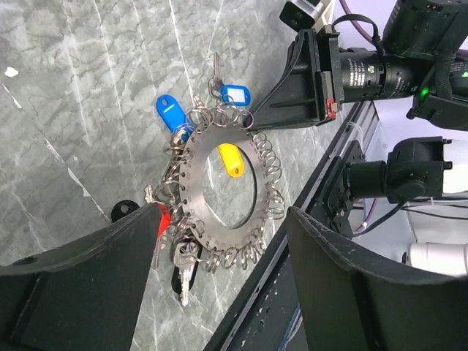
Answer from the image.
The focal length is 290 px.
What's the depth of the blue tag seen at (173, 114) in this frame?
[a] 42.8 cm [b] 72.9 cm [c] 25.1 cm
c

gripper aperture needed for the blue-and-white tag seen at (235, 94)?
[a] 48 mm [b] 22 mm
b

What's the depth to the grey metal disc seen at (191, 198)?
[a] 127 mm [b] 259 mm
b

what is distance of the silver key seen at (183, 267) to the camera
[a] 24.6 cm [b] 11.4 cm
a

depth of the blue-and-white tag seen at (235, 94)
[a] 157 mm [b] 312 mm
b

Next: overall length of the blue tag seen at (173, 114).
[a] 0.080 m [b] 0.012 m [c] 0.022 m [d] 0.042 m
d

